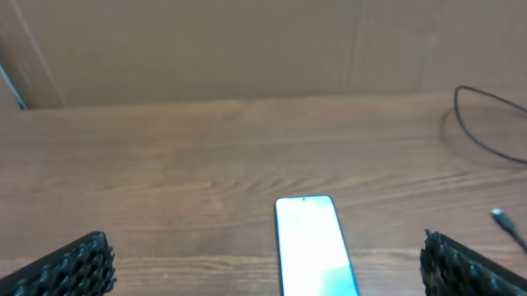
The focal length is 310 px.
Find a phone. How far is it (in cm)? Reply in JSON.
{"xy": [320, 287], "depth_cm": 30.2}
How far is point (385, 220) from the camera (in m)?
0.371
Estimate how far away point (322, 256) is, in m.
0.329
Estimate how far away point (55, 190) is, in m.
0.449
